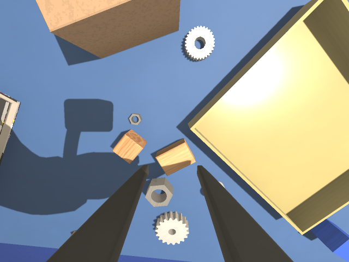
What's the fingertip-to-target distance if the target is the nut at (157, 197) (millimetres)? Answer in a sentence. The gap from the gripper tips to the nut at (157, 197) is around 71 mm.
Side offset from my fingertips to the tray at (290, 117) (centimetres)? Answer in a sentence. The lateral move that lines the hand up with the tray at (290, 117) is 14.5 cm right.
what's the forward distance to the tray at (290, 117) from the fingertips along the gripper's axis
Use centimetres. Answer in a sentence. The remaining forward travel before the fingers are even with the tray at (290, 117) is 3.1 cm.
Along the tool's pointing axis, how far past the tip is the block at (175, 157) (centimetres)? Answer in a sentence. In the gripper's forward direction, the gap from the tips to the block at (175, 157) measures 1.8 cm.
